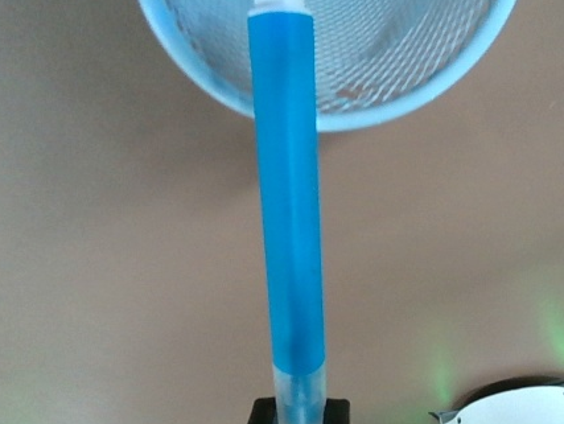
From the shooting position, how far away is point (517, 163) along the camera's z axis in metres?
0.287

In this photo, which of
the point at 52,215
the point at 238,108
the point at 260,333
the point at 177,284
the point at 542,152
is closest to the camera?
the point at 238,108

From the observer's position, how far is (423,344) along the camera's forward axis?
45.1 centimetres

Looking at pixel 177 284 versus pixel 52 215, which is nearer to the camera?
pixel 52 215

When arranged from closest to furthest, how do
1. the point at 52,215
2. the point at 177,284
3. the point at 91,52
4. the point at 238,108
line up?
the point at 238,108
the point at 91,52
the point at 52,215
the point at 177,284

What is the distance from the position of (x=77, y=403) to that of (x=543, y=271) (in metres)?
0.466

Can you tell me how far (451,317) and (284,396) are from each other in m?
0.311

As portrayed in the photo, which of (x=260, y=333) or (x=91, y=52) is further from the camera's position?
(x=260, y=333)

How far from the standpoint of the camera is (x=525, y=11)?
0.723 feet

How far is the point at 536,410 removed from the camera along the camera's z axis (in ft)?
1.632

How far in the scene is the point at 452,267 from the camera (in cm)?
36.2

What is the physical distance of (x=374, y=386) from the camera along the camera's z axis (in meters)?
0.520

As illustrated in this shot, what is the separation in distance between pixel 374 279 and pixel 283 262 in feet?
0.847

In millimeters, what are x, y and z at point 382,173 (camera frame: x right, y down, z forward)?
(59, -22, 294)

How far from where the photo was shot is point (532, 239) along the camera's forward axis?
33.9cm

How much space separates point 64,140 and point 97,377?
29.2 cm

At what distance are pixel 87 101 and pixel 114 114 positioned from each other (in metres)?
0.013

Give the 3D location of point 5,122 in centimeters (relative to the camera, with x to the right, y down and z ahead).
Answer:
(-13.6, -4.4, 27.1)

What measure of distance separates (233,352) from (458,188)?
25.7 centimetres

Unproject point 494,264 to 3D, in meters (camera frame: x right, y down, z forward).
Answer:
(0.157, 0.039, 0.361)

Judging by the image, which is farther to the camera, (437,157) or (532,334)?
(532,334)

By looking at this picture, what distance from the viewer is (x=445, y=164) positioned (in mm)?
288

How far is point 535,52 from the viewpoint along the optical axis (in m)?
0.235
